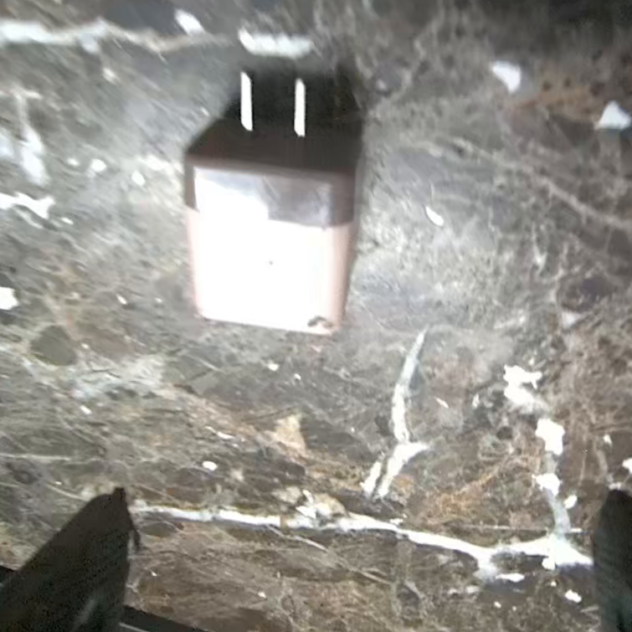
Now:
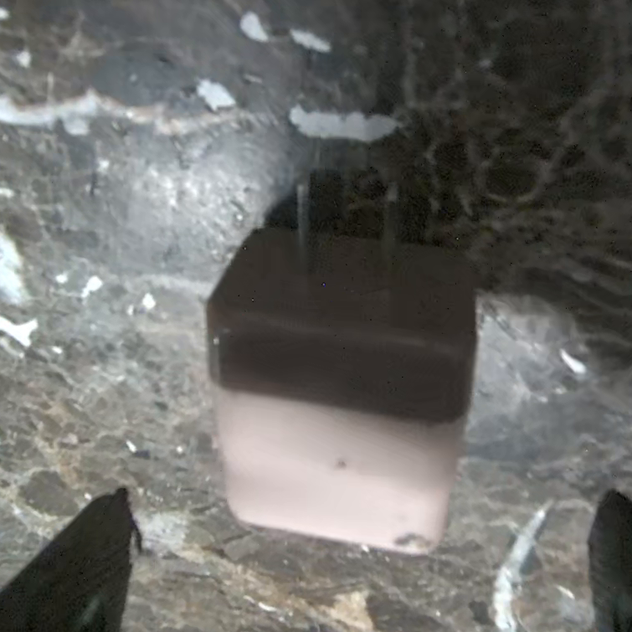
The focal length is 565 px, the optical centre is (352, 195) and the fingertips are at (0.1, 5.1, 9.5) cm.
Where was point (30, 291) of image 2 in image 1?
[49, 173]
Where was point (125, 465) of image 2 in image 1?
[116, 316]
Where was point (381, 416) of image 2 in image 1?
[298, 226]
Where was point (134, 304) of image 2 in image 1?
[127, 181]
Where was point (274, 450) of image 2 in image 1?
[226, 255]
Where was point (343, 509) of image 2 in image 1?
[272, 299]
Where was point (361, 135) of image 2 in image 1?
[287, 51]
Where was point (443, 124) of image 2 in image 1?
[340, 44]
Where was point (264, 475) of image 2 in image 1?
[218, 275]
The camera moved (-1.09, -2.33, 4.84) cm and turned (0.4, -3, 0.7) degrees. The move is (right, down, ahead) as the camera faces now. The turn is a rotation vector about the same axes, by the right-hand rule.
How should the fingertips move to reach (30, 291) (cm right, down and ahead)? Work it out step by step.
In image 1: (49, 173)
Lens distortion: small
Corrected for the turn = (49, 173) rotated by (-0.4, 3, -0.7) degrees = (86, 181)
Disparity in y = 181 - 291 = -110 px
Pixels from centre = 181 - 195 = -14 px
Depth = (focal length * move down - pixels from centre * move ahead) / disparity = (565 * (-2.33) - (-14) * 4.84) / (-110) = (-1316.45 - (-67.76)) / (-110) = -1248.69 / (-110) = 11.4 cm
Right of the camera = (x - centre x) * depth / focal length = (30 - 352) * 11.4 / 565 = -6.5 cm
Down from the camera = (y - centre y) * depth / focal length = (291 - 195) * 11.4 / 565 = 1.9 cm
Offset = (right, down, depth) - fingertips = (-6.5, 1.9, 11.4) - (0.1, 5.1, 9.5) = (-6.6, -3.2, 1.9) cm
Would the fingertips close on that exact spot? no
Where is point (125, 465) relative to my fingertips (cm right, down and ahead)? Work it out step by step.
In image 1: (116, 316)
Lens distortion: small
Corrected for the turn = (116, 316) rotated by (-0.4, 3, -0.7) degrees = (151, 320)
Disparity in y = 320 - 465 = -145 px
Pixels from centre = 320 - 195 = 125 px
Depth = (focal length * move down - pixels from centre * move ahead) / disparity = (565 * (-2.33) - 125 * 4.84) / (-145) = (-1316.45 - 605) / (-145) = -1921.45 / (-145) = 13.3 cm
Right of the camera ~ -5.3 cm
Down from the camera ~ 5.9 cm
Offset = (right, down, depth) - fingertips = (-5.3, 5.9, 13.3) - (0.1, 5.1, 9.5) = (-5.4, 0.8, 3.8) cm
Would the fingertips close on that exact spot? no
